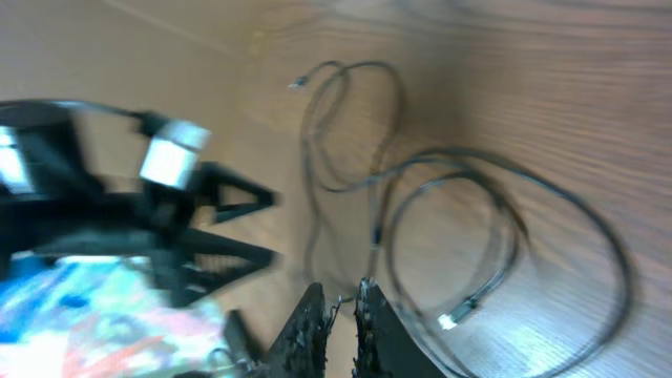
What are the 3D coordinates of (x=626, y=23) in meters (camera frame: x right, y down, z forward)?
(0.236, -0.132, 0.272)

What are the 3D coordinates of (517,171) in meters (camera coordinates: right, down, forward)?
(0.174, -0.015, 0.320)

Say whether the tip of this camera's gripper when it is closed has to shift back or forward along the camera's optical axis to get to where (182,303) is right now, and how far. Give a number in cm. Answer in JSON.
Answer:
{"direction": "forward", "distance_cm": 16.1}

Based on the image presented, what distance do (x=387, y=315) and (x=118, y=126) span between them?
2.976ft

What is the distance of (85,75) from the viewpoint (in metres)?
0.73

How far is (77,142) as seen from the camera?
254mm

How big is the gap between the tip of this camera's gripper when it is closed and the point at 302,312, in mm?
23

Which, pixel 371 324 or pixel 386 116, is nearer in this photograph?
pixel 371 324

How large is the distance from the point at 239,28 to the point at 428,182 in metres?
0.70

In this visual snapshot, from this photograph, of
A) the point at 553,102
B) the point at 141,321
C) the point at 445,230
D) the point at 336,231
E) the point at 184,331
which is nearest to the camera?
the point at 553,102

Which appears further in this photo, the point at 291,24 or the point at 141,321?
the point at 141,321

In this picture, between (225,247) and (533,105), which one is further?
(533,105)

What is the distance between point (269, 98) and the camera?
78.0 cm

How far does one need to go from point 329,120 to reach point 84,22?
56.5cm

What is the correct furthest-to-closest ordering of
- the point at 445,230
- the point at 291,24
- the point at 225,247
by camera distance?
1. the point at 291,24
2. the point at 445,230
3. the point at 225,247

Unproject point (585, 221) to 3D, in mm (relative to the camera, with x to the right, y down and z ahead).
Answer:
(202, 27, 270)

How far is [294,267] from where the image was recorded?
582 millimetres

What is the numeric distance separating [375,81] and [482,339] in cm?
35.9

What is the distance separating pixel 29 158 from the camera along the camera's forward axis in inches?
9.24

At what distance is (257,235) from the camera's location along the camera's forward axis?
2.318 feet

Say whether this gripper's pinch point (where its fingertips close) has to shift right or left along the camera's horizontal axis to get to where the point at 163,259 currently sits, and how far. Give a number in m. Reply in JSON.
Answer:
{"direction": "left", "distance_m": 0.125}

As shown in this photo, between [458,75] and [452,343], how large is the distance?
29.1 centimetres

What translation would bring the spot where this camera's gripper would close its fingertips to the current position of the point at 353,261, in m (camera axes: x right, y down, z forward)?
(0.028, 0.068, 0.377)

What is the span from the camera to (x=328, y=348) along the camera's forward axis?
1.578 feet

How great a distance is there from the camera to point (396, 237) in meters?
0.42

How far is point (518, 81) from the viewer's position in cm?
33.2

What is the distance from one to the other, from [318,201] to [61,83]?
618 mm
